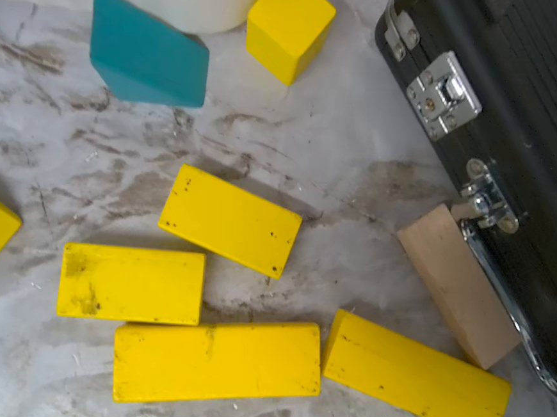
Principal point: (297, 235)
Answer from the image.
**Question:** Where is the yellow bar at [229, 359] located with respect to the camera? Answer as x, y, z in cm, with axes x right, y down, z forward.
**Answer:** (-2.9, 5.2, 19.2)

